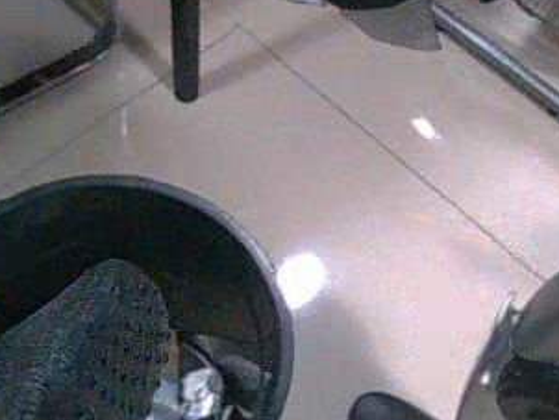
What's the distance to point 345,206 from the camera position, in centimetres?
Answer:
87.6
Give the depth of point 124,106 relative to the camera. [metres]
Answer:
0.900
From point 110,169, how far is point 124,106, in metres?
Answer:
0.086
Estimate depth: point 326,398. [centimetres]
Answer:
76.2
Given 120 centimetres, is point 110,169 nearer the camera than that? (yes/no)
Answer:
Yes
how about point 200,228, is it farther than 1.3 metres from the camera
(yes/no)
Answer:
No
